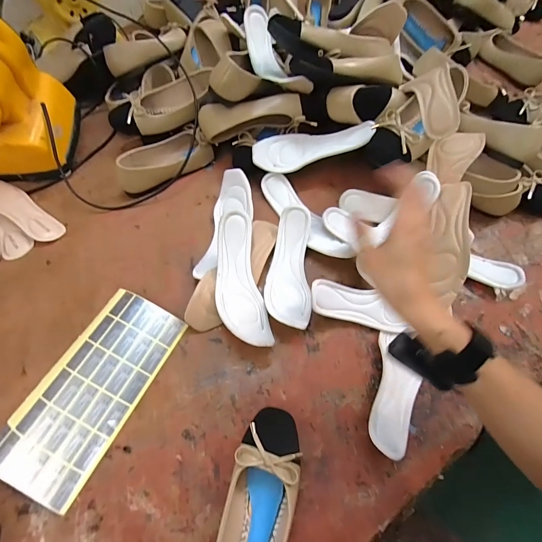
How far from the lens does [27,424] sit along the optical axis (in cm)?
38.9

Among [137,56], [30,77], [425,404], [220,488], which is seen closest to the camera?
[220,488]

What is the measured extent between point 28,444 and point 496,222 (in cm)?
79.6

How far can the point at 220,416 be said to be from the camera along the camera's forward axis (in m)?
0.413

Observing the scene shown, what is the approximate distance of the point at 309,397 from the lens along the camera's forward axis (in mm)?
429

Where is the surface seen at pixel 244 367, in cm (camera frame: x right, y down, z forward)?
(-3.7, 13.6, 44.1)

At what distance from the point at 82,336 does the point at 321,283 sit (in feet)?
1.127

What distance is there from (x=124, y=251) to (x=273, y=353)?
0.960 ft

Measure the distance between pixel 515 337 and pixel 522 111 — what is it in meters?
0.491

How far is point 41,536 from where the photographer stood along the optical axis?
1.151 ft

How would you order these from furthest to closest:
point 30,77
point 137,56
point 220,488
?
point 137,56, point 30,77, point 220,488

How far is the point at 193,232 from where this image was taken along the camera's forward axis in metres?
0.536

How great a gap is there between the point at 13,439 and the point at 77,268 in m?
0.238

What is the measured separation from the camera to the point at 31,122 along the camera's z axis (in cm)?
54.0

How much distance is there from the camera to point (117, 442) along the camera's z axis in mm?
393

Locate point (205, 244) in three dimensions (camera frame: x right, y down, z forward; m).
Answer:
(-0.111, -0.045, 0.531)

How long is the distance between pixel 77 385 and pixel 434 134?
627 mm

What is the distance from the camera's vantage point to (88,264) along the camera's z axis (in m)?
0.501

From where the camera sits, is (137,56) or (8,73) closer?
(8,73)

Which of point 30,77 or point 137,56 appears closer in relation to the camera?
point 30,77

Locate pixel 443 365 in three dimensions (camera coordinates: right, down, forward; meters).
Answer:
(0.167, 0.092, 0.305)

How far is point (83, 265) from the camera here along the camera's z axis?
19.67 inches

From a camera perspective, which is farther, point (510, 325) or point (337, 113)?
point (337, 113)
